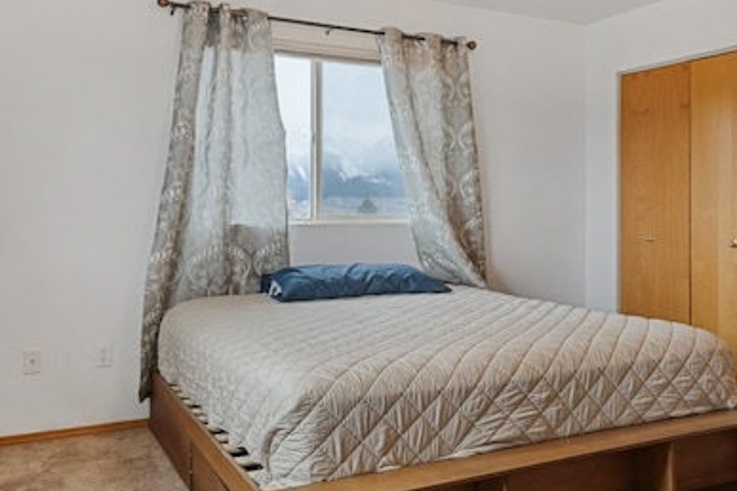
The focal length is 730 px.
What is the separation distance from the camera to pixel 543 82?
467 cm

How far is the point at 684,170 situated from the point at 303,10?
236cm

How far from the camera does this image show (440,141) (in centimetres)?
424

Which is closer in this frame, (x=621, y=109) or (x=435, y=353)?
(x=435, y=353)

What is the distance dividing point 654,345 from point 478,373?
2.33 ft

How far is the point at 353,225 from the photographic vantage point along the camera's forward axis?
4.16 meters

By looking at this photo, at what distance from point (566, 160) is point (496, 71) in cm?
80

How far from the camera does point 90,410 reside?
3662 mm

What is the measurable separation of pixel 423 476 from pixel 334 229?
2.29 m

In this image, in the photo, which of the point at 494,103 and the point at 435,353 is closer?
the point at 435,353

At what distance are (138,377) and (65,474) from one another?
70cm

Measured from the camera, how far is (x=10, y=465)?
322 centimetres

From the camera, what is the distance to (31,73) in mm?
3496

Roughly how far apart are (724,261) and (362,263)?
201cm

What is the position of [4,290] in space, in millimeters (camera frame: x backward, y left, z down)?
(-3502, 1619, 194)

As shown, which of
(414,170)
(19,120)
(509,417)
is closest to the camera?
(509,417)

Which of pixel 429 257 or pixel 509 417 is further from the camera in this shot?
pixel 429 257

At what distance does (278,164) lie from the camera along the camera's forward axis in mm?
3811

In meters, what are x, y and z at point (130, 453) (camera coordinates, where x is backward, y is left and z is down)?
(-3.32, 1.01, 0.89)

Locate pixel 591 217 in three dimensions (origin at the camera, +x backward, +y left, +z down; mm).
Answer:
(-4835, -1521, -188)

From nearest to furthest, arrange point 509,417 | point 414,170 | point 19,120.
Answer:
point 509,417, point 19,120, point 414,170

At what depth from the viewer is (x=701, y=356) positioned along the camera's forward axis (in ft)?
8.06

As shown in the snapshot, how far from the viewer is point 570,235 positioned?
15.8ft
